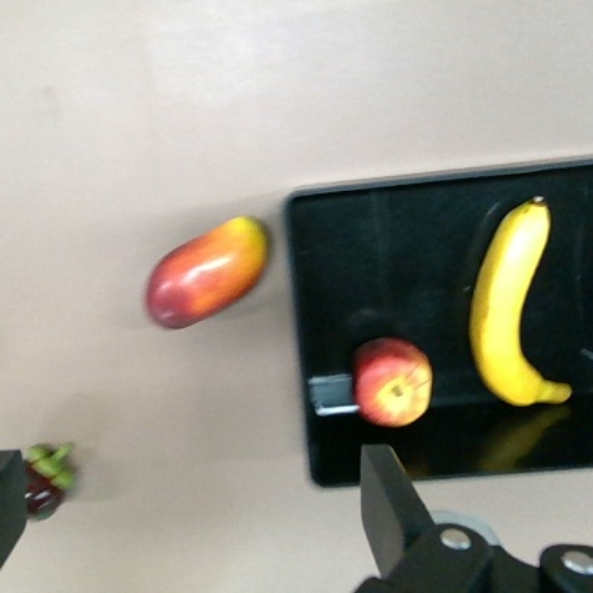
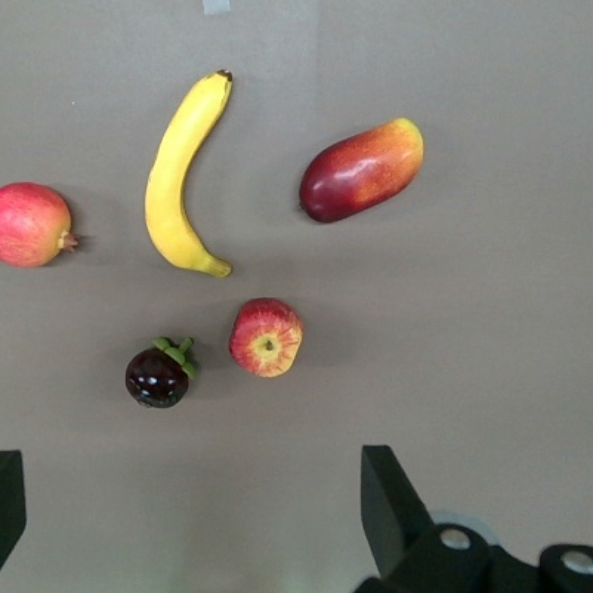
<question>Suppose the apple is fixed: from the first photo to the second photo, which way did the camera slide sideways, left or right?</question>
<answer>right</answer>
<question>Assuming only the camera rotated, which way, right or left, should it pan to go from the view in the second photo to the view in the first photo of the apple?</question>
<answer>left</answer>
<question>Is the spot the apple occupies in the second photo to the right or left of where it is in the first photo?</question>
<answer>left</answer>
